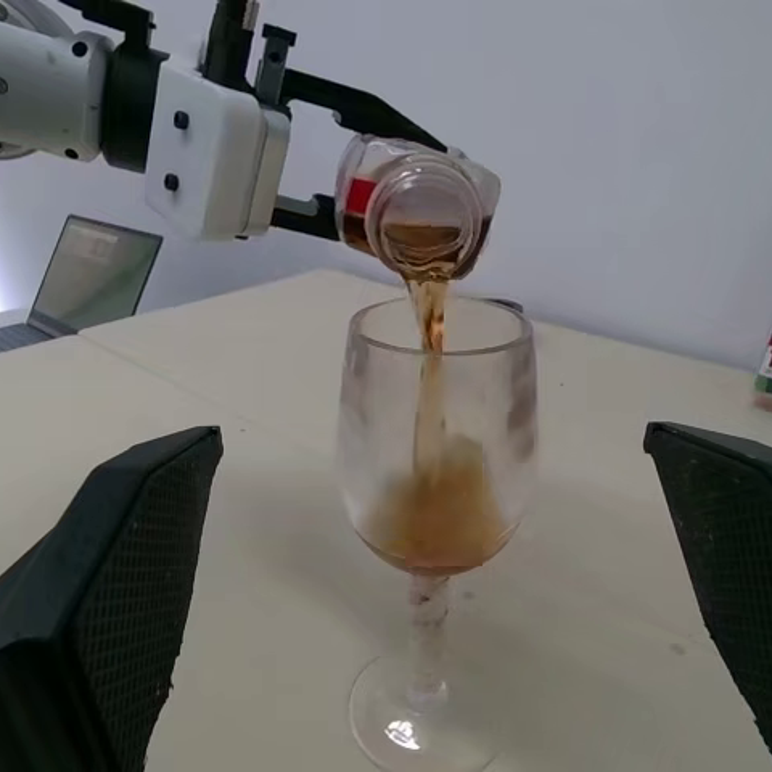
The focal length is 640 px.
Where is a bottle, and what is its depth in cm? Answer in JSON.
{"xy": [417, 205], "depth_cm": 19.6}
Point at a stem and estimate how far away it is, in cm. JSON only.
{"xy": [428, 595], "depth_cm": 24.0}
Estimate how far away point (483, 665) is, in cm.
29.6
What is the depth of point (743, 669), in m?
0.078
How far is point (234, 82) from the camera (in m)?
0.202
